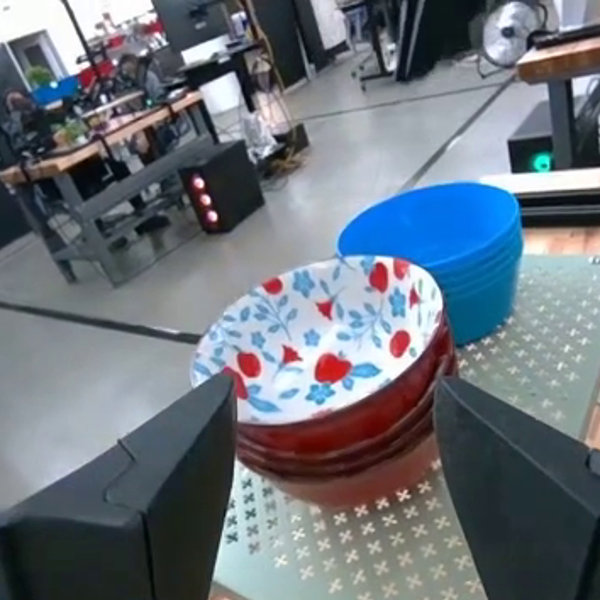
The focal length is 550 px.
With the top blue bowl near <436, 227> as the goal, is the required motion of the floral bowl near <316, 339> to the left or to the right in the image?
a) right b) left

a

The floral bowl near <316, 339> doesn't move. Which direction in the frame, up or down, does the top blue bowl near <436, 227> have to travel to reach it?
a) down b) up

a

